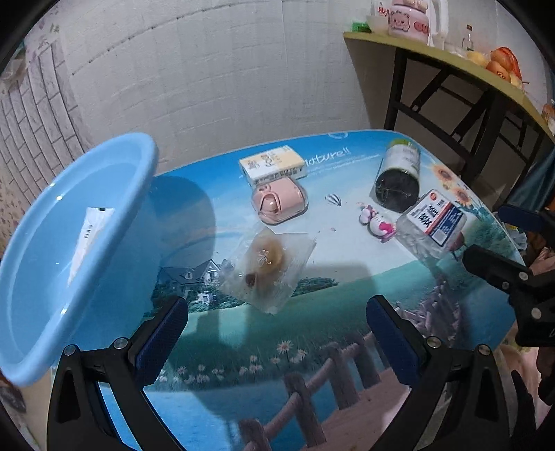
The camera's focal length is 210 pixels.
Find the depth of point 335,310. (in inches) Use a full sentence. Point 335,310 has a depth from the camera of 5.6 inches.
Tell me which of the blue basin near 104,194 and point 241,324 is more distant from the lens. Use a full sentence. Comparing point 241,324 and the blue basin near 104,194, the more distant object is the blue basin near 104,194.
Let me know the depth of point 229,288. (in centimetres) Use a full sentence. Point 229,288 lies at roughly 15.8 centimetres from the camera.
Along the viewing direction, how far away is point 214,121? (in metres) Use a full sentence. From the lens, point 214,121 is about 0.612 metres away.
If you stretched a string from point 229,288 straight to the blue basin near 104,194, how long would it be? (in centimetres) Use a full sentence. Going straight from point 229,288 to the blue basin near 104,194 covers 20.2 centimetres.
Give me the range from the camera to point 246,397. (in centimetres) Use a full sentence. Along the camera's viewing axis, point 246,397 is 10.7 centimetres out.
